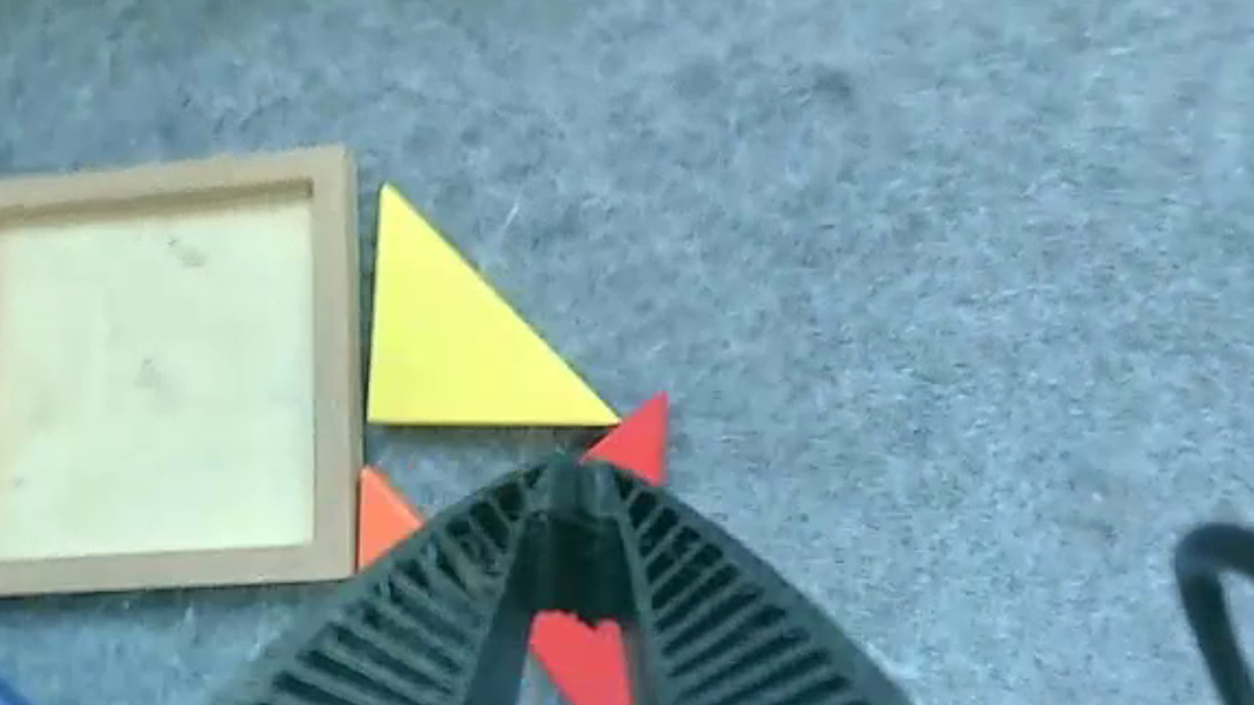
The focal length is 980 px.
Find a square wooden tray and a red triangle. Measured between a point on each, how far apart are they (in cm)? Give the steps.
Square wooden tray: pixel (149, 431), depth ≈ 27.1 cm
Red triangle: pixel (585, 660), depth ≈ 24.4 cm
Gap in the image plane ≈ 13.2 cm
Depth gap = 27.1 - 24.4 = 2.7 cm
Straight-line distance = sqrt(gap in the image plane^2 + depth gap^2) = sqrt(13.2^2 + 2.7^2) = 13.5 cm
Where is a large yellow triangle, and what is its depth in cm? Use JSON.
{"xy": [454, 354], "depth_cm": 25.9}
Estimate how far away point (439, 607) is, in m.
0.09
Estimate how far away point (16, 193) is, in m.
0.28
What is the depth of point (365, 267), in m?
0.28
